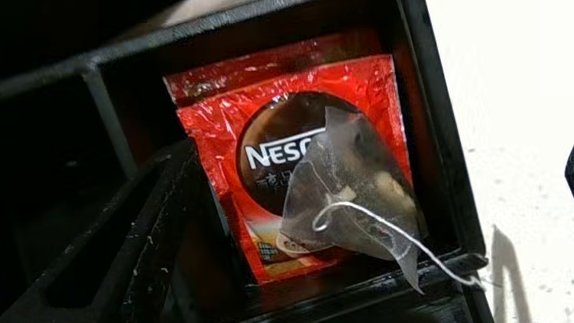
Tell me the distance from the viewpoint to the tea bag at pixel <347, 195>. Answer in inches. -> Approx. 5.5 inches.
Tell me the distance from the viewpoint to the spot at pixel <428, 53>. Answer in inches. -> Approx. 4.9 inches.
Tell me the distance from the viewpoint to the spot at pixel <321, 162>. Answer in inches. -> Approx. 5.7 inches.
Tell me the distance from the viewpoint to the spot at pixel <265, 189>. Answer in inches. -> Approx. 6.3 inches.
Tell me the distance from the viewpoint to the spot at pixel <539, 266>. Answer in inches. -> Approx. 7.6 inches.
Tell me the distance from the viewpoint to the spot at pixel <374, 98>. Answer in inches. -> Approx. 5.8 inches.
